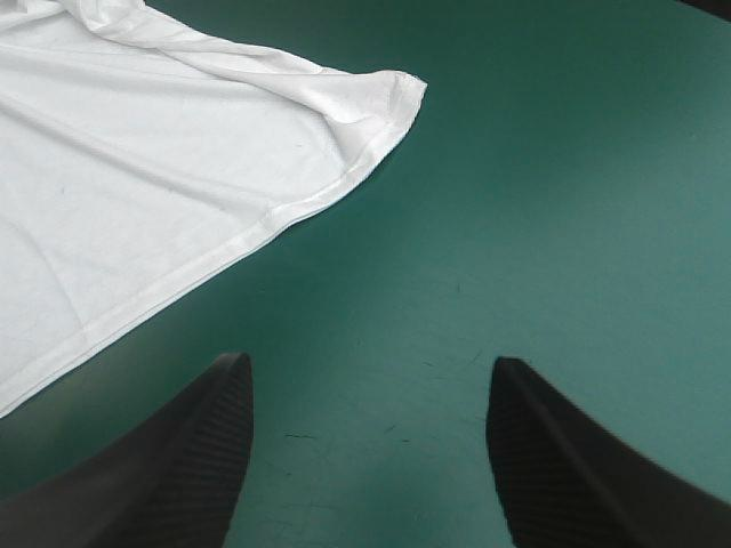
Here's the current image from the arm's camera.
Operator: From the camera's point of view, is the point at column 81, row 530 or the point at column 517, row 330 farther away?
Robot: point at column 517, row 330
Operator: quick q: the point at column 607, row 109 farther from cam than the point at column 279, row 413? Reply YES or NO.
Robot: YES
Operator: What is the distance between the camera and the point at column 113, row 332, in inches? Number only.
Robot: 17.0
